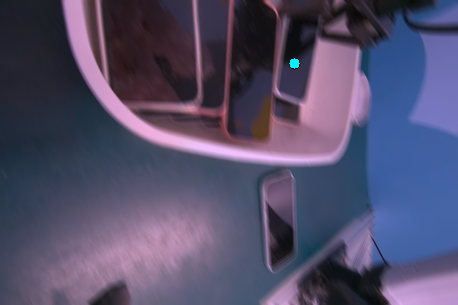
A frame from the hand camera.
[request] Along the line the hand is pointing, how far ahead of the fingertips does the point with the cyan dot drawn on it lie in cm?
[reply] 25.6 centimeters
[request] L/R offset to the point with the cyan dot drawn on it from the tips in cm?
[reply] 9.2 centimeters to the right
